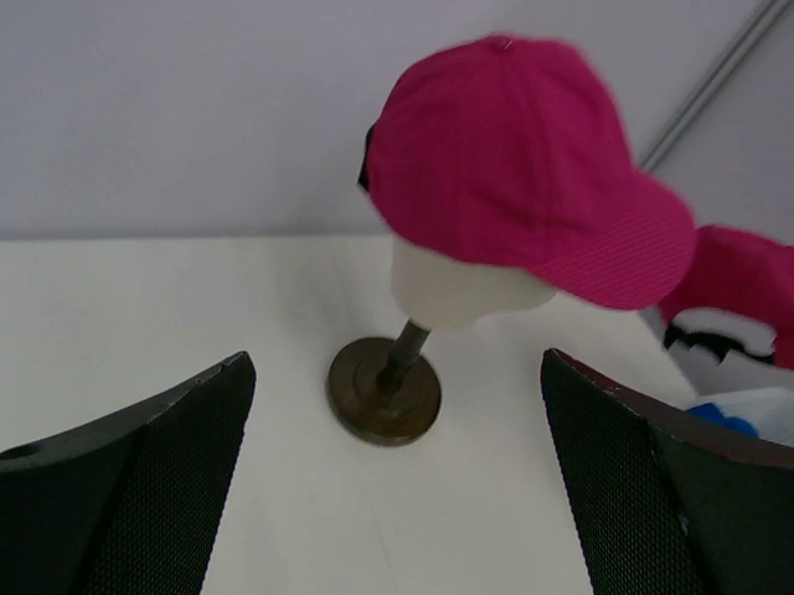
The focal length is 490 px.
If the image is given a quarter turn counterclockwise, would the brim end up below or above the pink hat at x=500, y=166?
above

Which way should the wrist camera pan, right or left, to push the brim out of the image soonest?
left

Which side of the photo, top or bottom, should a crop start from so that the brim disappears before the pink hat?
bottom

